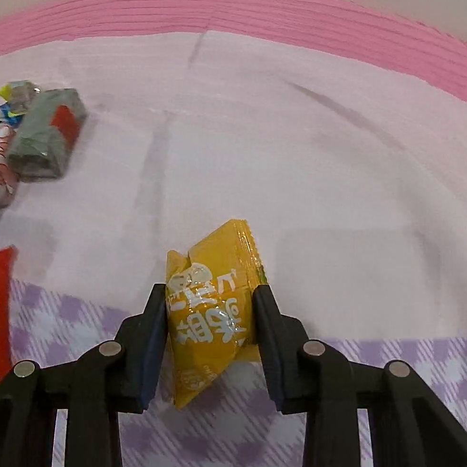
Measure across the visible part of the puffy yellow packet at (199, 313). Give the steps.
Physical span ≈ 3.0 cm
Edge pixels: (167, 317), (251, 309)
Span in pixels = √((251 − 167)² + (317 − 309)²) = 84 px
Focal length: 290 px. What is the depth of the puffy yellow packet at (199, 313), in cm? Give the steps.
Depth = focal length × physical span ÷ span in pixels = 290 × 3.0 ÷ 84 = 10.4 cm
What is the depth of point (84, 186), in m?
0.163
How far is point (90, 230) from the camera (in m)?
0.150
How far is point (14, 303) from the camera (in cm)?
13.1
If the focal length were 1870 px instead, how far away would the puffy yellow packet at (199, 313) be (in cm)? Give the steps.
Depth = focal length × physical span ÷ span in pixels = 1870 × 3.0 ÷ 84 = 66.8 cm
